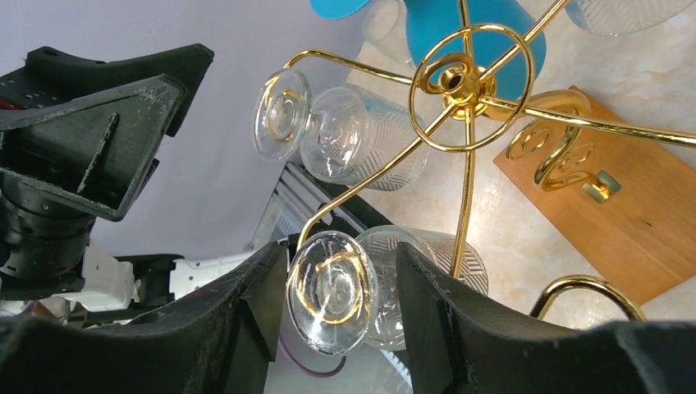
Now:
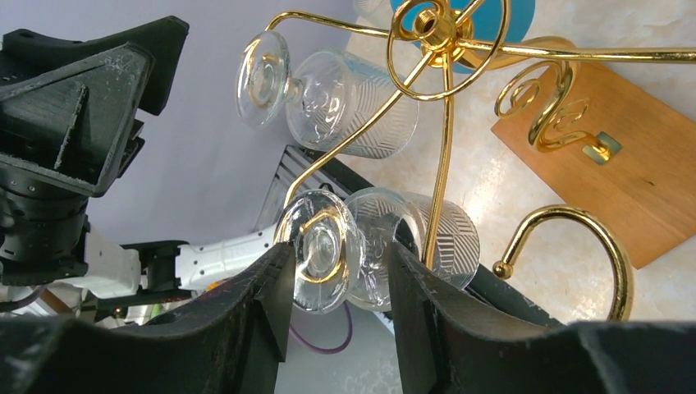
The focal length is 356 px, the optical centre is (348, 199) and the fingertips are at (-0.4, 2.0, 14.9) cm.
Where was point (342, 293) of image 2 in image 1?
[361, 338]
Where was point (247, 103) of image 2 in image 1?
[265, 135]
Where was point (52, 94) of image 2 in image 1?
[82, 120]
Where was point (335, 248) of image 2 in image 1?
[352, 290]
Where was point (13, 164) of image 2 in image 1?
[36, 187]
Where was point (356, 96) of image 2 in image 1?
[372, 134]
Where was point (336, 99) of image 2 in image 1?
[351, 135]
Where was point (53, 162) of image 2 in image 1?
[77, 186]
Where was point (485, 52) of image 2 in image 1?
[507, 109]
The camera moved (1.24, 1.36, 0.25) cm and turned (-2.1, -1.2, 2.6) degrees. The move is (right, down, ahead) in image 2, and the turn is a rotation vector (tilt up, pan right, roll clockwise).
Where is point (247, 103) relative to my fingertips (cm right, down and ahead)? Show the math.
In image 1: (265, 135)
Lens distortion: small
Corrected for the turn = (265, 135) rotated by (2.1, 1.2, -2.6) degrees = (269, 125)
Disparity in x = 269 - 247 = 22 px
Pixels from centre = 269 - 348 = -79 px
Depth = (focal length * move right - pixels from centre * move ahead) / disparity = (356 * 1.24 - (-79) * 0.25) / 22 = (441.44 - (-19.75)) / 22 = 461.19 / 22 = 21.0 cm
Right of the camera = (x - centre x) * depth / focal length = (247 - 348) * 21.0 / 356 = -6.0 cm
Down from the camera = (y - centre y) * depth / focal length = (103 - 199) * 21.0 / 356 = -5.7 cm
From the fingertips = (right, down, depth) - fingertips = (-6.0, -5.7, 21.0) - (-0.4, 2.0, 14.9) = (-5.6, -7.7, 6.1) cm
Between the fingers? no
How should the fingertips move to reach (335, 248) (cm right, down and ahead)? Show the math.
In image 1: (352, 290)
Lens distortion: small
Corrected for the turn = (352, 290) rotated by (2.1, 1.2, -2.6) degrees = (363, 276)
Disparity in x = 363 - 335 = 28 px
Pixels from centre = 363 - 348 = 15 px
Depth = (focal length * move right - pixels from centre * move ahead) / disparity = (356 * 1.24 - 15 * 0.25) / 28 = (441.44 - 3.75) / 28 = 437.69 / 28 = 15.6 cm
Right of the camera = (x - centre x) * depth / focal length = (335 - 348) * 15.6 / 356 = -0.6 cm
Down from the camera = (y - centre y) * depth / focal length = (248 - 199) * 15.6 / 356 = 2.1 cm
From the fingertips = (right, down, depth) - fingertips = (-0.6, 2.1, 15.6) - (-0.4, 2.0, 14.9) = (-0.2, 0.1, 0.7) cm
Between the fingers? yes
